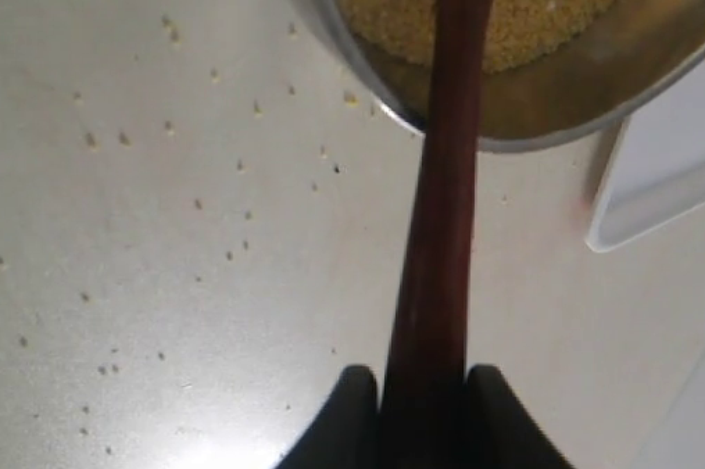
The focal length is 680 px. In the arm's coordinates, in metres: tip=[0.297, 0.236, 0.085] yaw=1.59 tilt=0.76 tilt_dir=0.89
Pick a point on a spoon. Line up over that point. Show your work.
Spoon: at (418, 454)
Spot straight below the gripper: (196, 130)
Gap right in the image ≈ -0.008 m, after correcting for the viewing angle (in raw pixels, the point is right of the landing spot)
Gap up in the image ≈ 0.012 m, after correcting for the viewing angle (in raw pixels, the point is below the landing spot)
Image right, in the arm's axes = (cos(yaw), sin(yaw)) = (cos(1.59), sin(1.59)) = (-0.019, 1.000)
Image up, in the arm's axes = (-sin(yaw), cos(yaw)) = (-1.000, -0.019)
Move = gap right * image right + gap up * image up = -0.008 * (-0.019, 1.000) + 0.012 * (-1.000, -0.019) = (-0.012, -0.008) m
Target = tip + move = (0.297, 0.236) + (-0.012, -0.008) = (0.285, 0.228) m
Length of the move = sqrt((-0.012)^2 + (-0.008)^2) = 0.014 m
Lined up already (within 0.02 m)? 0.014 < 0.02, so yes
